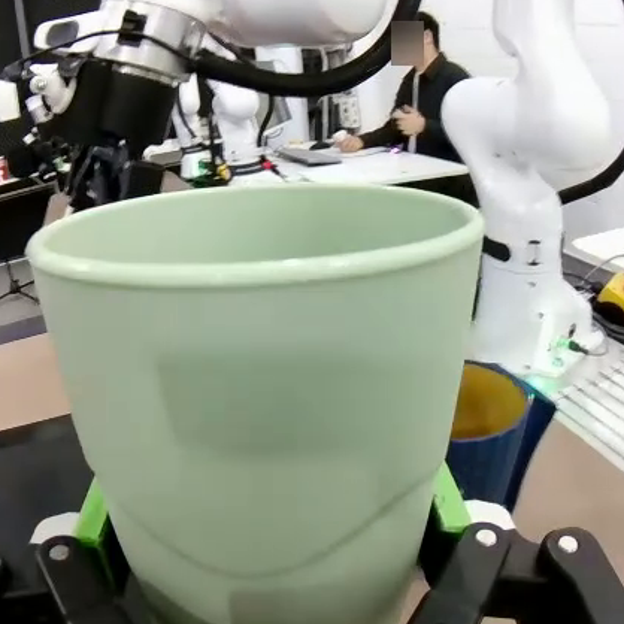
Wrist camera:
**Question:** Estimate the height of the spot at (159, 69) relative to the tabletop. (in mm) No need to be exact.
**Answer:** It's 305 millimetres up.

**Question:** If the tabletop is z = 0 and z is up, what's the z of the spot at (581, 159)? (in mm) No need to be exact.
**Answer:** It's 186 millimetres up.

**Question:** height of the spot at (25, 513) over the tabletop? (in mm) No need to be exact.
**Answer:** It's 0 millimetres up.

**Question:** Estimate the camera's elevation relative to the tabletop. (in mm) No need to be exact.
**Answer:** It's 279 millimetres up.

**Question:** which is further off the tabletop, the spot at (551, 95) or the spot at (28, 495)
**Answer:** It's the spot at (551, 95).

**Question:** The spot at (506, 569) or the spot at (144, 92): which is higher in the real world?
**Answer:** The spot at (144, 92) is higher.

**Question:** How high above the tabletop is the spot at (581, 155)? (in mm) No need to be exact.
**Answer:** It's 191 millimetres up.

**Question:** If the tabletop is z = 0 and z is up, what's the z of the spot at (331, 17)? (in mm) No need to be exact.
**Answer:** It's 327 millimetres up.

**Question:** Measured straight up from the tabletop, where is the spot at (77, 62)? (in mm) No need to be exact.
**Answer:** Its height is 322 millimetres.

